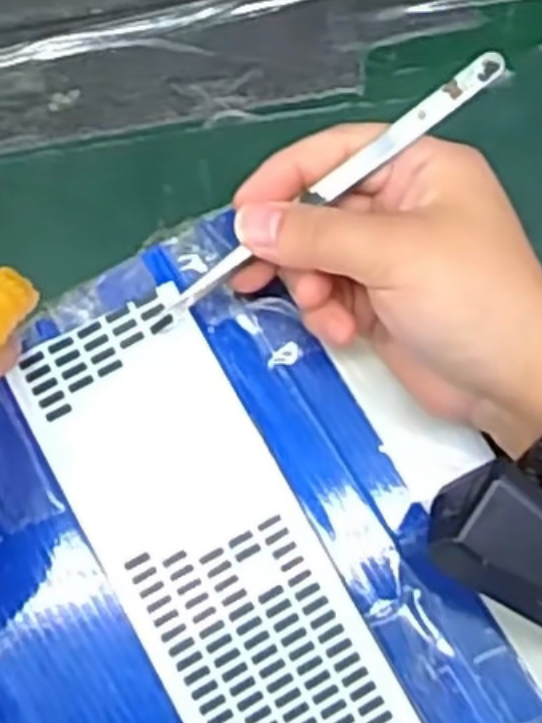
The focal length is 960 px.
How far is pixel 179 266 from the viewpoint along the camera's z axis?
34.3cm

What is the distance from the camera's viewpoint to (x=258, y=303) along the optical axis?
343mm

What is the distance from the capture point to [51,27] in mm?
373

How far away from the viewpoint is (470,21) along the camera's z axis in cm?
37.2

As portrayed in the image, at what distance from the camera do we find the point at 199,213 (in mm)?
355

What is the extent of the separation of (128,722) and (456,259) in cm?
18.0

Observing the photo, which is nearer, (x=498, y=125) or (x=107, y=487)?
(x=107, y=487)

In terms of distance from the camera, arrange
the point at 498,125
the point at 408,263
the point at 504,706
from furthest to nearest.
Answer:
the point at 498,125 > the point at 504,706 > the point at 408,263

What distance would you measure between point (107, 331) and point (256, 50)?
0.124 meters

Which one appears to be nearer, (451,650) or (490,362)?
(490,362)

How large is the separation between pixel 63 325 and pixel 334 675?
0.149m

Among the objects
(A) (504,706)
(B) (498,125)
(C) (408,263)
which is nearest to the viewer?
(C) (408,263)

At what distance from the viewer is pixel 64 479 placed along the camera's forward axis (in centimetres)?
32.7

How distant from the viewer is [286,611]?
317 mm

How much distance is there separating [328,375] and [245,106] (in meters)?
0.109

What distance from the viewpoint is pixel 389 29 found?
14.62 inches

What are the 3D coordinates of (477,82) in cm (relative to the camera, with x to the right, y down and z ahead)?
(6.5, -8.7, 29.8)

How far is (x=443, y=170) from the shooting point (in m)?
0.294

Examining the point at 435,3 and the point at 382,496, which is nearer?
the point at 382,496

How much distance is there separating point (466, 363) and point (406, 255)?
37 mm

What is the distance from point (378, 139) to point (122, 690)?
0.639 ft

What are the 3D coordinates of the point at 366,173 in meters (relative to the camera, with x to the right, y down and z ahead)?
(0.030, -0.059, 0.303)

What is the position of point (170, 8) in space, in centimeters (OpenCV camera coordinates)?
(-3.9, -13.6, 37.4)
